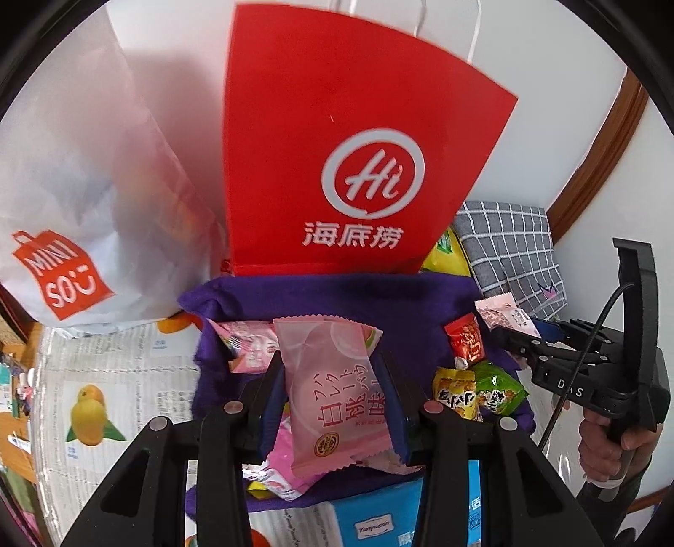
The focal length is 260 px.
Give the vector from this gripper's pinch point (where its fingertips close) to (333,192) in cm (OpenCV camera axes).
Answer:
(0.1, -11.2, 6.0)

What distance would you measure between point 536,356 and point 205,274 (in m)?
0.298

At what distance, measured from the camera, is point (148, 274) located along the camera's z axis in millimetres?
168

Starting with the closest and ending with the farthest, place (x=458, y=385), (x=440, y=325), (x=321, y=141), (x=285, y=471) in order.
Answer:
(x=285, y=471)
(x=321, y=141)
(x=458, y=385)
(x=440, y=325)

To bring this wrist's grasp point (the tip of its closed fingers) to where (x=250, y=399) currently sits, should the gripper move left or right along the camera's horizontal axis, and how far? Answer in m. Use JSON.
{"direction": "left", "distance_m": 0.027}

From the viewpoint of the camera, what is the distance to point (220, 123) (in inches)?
7.83

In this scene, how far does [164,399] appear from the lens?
0.186 m

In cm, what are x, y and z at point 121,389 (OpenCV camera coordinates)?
(-20.4, 9.4, 17.6)

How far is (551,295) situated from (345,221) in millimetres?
456

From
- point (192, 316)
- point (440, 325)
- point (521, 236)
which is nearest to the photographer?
point (192, 316)

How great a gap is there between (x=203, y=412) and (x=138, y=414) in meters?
0.091

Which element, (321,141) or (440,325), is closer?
(321,141)

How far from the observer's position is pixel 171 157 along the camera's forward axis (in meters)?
0.169

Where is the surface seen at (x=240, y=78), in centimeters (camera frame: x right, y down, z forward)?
(-5.2, -12.0, 10.2)

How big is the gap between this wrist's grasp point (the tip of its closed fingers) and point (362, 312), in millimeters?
162

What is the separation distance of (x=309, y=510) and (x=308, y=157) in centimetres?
27.6

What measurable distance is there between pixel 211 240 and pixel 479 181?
398 mm

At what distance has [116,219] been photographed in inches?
4.51

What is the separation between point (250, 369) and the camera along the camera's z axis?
0.177m

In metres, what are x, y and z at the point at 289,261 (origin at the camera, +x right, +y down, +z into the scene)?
(-0.042, -0.030, 0.248)

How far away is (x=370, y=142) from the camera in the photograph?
6.18 inches

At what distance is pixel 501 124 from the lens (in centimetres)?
15.4

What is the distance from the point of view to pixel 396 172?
7.20 inches

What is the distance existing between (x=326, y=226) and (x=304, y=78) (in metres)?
0.128

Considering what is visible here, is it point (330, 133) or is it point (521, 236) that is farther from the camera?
point (521, 236)

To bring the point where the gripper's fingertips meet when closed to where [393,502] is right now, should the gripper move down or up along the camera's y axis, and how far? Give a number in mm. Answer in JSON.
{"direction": "down", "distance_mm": 112}
